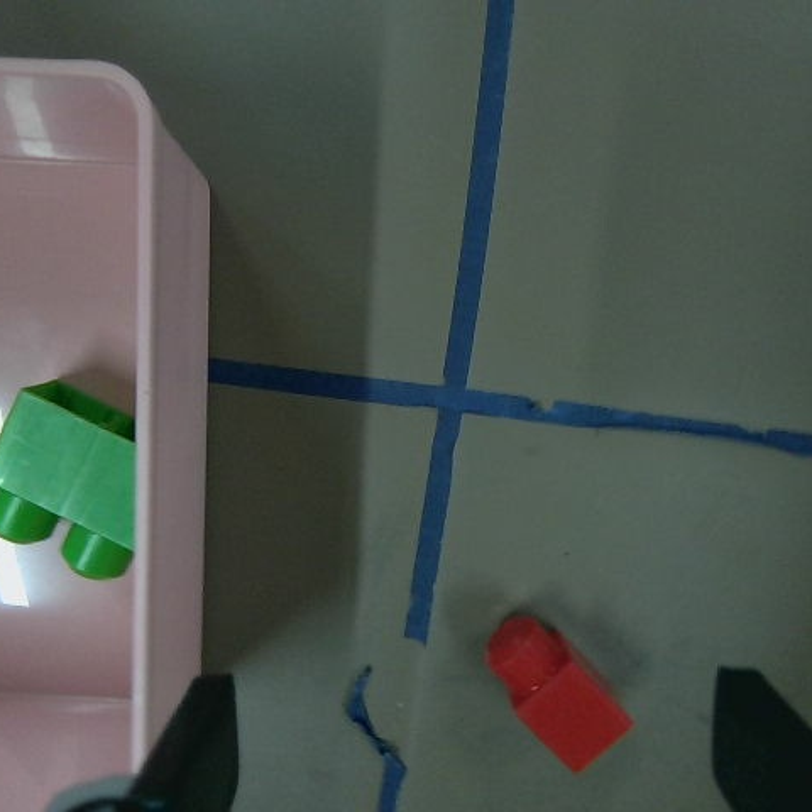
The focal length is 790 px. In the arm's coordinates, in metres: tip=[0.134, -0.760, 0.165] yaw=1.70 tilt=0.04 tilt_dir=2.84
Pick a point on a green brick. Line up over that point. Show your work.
Green brick: pixel (56, 484)
Where the gripper would land: (436, 517)
Offset right in the picture: about -0.137 m
Offset up in the picture: about 0.025 m
Picture right, in the arm's axes = (cos(yaw), sin(yaw)) = (cos(1.70), sin(1.70)) = (-0.129, 0.992)
Picture up, in the arm's axes = (-sin(yaw), cos(yaw)) = (-0.992, -0.129)
Move = offset right * picture right + offset up * picture up = -0.137 * (-0.129, 0.992) + 0.025 * (-0.992, -0.129) = (-0.007, -0.139) m
Goal = tip + move = (0.134, -0.760) + (-0.007, -0.139) = (0.127, -0.899) m
Distance to move = sqrt((-0.007)^2 + (-0.139)^2) = 0.139 m
Lined up already (within 0.02 m)? 0.139 >= 0.02, so no
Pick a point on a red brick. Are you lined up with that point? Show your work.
Red brick: pixel (552, 689)
Where the gripper would land: (436, 517)
Offset right in the picture: about 0.042 m
Offset up in the picture: about -0.062 m
Picture right, in the arm's axes = (cos(yaw), sin(yaw)) = (cos(1.70), sin(1.70)) = (-0.129, 0.992)
Picture up, in the arm's axes = (-sin(yaw), cos(yaw)) = (-0.992, -0.129)
Move = offset right * picture right + offset up * picture up = 0.042 * (-0.129, 0.992) + (-0.062) * (-0.992, -0.129) = (0.056, 0.050) m
Goal = tip + move = (0.134, -0.760) + (0.056, 0.050) = (0.190, -0.710) m
Distance to move = sqrt(0.056^2 + 0.050^2) = 0.075 m
Lined up (within 0.02 m)? 0.075 >= 0.02, so no
